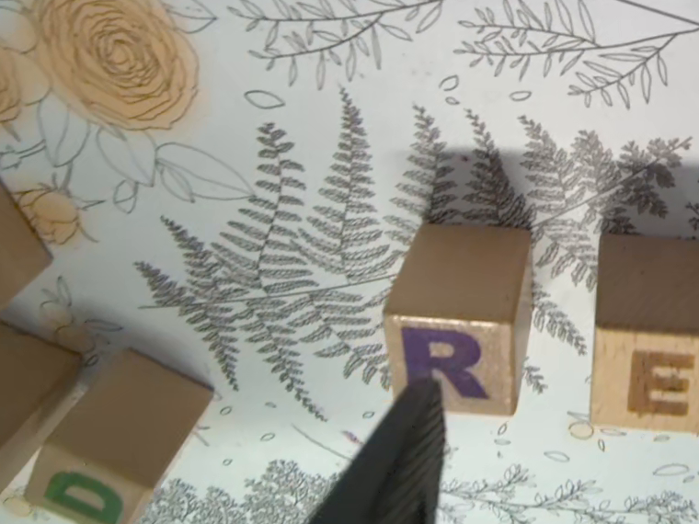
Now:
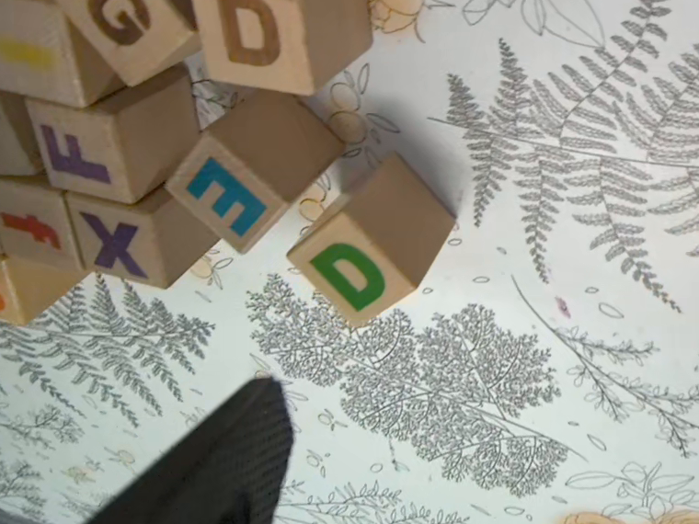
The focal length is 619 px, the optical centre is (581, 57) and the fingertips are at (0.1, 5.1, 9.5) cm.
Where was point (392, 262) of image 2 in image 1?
[116, 473]
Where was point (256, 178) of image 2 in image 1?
out of view
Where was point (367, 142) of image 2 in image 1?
[98, 346]
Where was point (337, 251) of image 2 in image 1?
[61, 480]
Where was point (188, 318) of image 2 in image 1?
out of view
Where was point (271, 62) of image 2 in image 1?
out of view
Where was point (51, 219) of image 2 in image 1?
out of view
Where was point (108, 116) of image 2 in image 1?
out of view
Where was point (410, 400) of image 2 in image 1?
out of view
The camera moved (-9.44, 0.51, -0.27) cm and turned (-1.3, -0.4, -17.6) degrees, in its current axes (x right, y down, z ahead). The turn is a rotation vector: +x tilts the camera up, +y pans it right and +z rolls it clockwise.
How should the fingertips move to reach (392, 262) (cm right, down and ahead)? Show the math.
Match in image 1: (116, 473)
Lens distortion: small
Without the rotation = (116, 473) rotated by (1.3, 0.4, 17.6) degrees = (28, 295)
Shift in x = 28 - 392 = -364 px
Pixels from centre = 28 - 581 = -553 px
Depth = (focal length · move right - pixels from centre · move ahead) / shift = (619 · (-9.44) - (-553) · (-0.27)) / (-364) = (-5843.36 - 149.31) / (-364) = -5992.67 / (-364) = 16.5 cm
Right of the camera ≈ -5.0 cm
Down from the camera ≈ 5.1 cm
From the fingertips = (right, down, depth) - fingertips = (-5.0, 5.1, 16.5) - (0.1, 5.1, 9.5) = (-5.1, 0.0, 7.0) cm
Between the fingers? no
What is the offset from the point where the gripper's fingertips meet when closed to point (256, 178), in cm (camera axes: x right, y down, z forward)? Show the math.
Match in image 1: out of view, so can't triangulate
Estimated depth ≈ 16.5 cm
Right of the camera ≈ -8.7 cm
Down from the camera ≈ 3.0 cm
From the fingertips = (right, down, depth) - fingertips = (-8.7, 3.0, 16.5) - (0.1, 5.1, 9.5) = (-8.8, -2.1, 7.0) cm
Between the fingers? no
